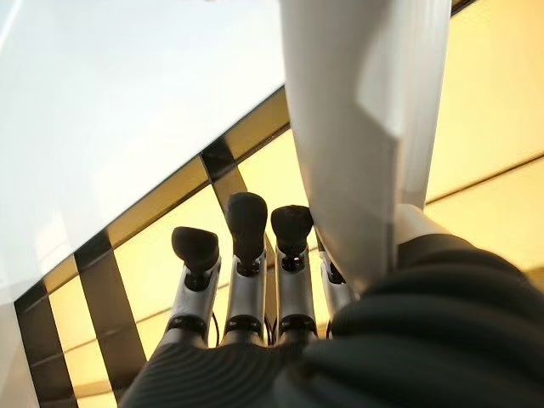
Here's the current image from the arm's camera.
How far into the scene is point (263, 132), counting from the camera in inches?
That's 18.9 inches.
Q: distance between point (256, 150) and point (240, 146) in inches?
Best guess: 1.3 inches.
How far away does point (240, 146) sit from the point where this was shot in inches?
Roughly 19.8 inches from the viewpoint.
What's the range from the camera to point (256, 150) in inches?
The depth is 19.8 inches.
